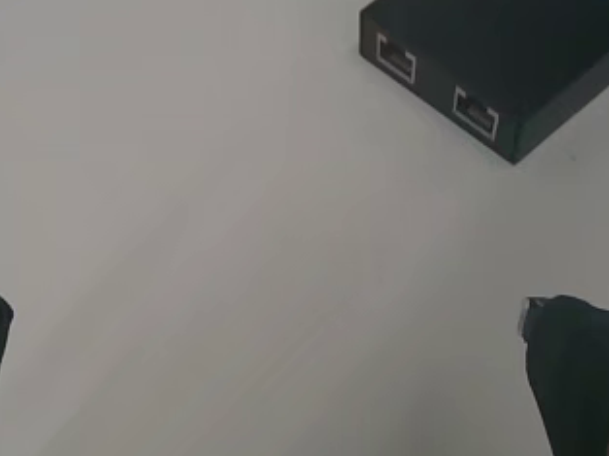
Q1. How far does the camera sit from the box at (x=505, y=41), in mm? No need to be exact. Digits only.
A1. 205

Q2. Quick one: how much further out is the point at (x=177, y=243) than the point at (x=307, y=435), in mm? No need to be exact. Digits only.
A2. 36

Q3. In this picture, how far from the camera is the point at (x=472, y=26), in mm? No need to be exact. Digits only.
A3. 208

Q4. What's the distance to the point at (x=481, y=51) from the camera position, in mm? No need to be exact. Digits only.
A4. 204

Q5. What's the depth of the point at (x=448, y=142) in this frame, in mm? No need to be exact. Digits only.
A5. 212

Q6. What is the Euclidean distance between the point at (x=307, y=435) and the point at (x=472, y=26), in mm? No need to be exact. Digits only.
A6. 115

Q7. For this image, determine the depth of the point at (x=161, y=268). (in mm) No need to be exact. Digits only.
A7. 197

